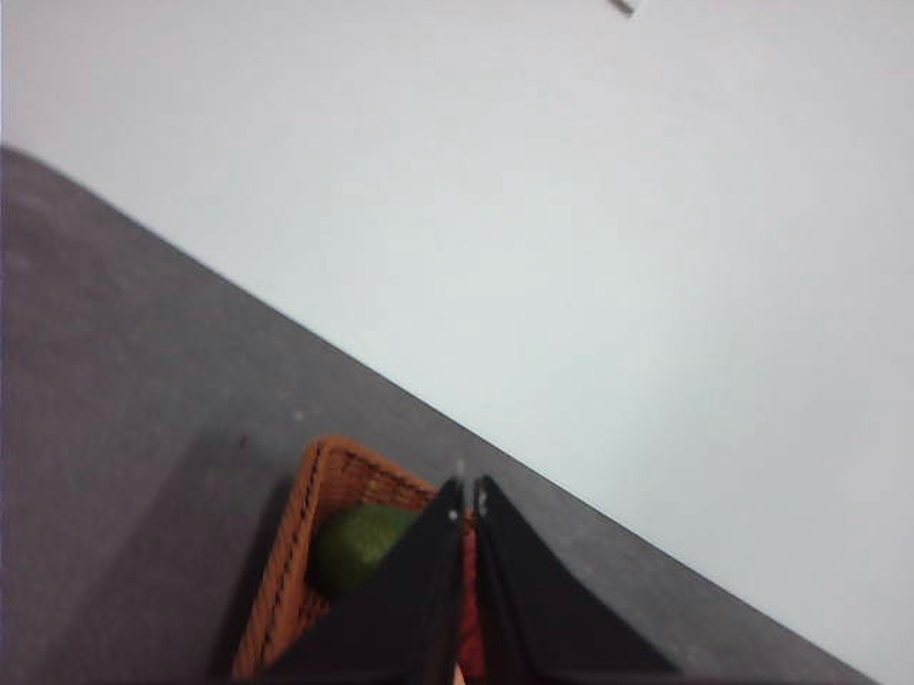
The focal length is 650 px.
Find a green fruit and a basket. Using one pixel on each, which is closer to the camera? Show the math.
Green fruit: pixel (357, 545), depth ≈ 36.0 cm
Basket: pixel (294, 557), depth ≈ 30.4 cm
Depths: 30.4 < 36.0
Closer: basket
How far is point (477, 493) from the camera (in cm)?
12.2
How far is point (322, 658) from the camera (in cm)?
7.2
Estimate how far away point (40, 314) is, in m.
0.455
